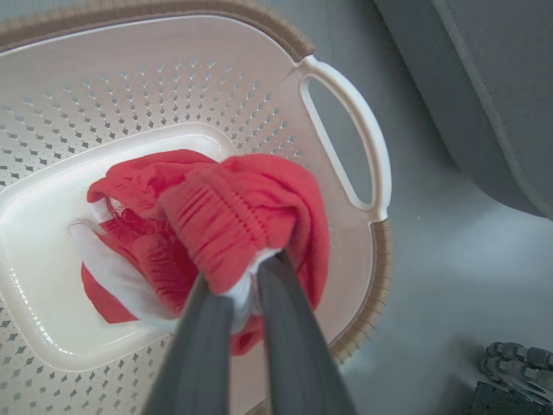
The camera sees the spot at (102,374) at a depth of 230 mm.
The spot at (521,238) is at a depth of 460 mm.
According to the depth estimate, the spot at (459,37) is 268 mm from the camera.
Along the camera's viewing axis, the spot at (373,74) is 386 mm out.
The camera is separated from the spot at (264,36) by 171 mm.
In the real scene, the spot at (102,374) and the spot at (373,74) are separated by 460 mm, point to point.
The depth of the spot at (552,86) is 227 mm.
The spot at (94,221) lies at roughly 236 mm from the camera.
